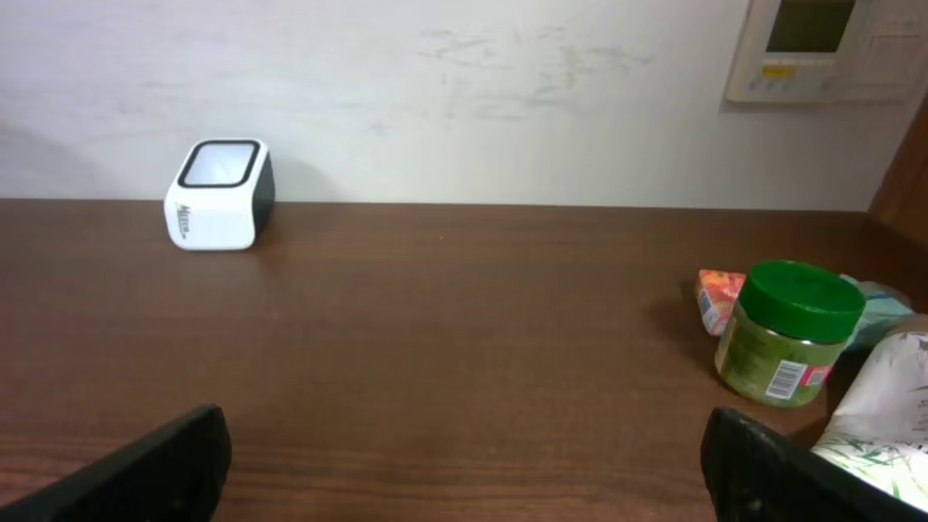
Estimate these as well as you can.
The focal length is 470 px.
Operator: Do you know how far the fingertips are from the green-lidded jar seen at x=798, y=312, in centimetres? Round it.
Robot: The green-lidded jar seen at x=798, y=312 is 28 cm away.
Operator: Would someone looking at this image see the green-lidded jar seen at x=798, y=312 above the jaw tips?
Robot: Yes.
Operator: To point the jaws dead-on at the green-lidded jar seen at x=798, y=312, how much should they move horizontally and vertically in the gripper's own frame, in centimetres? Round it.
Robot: Go 21 cm right and 8 cm down.
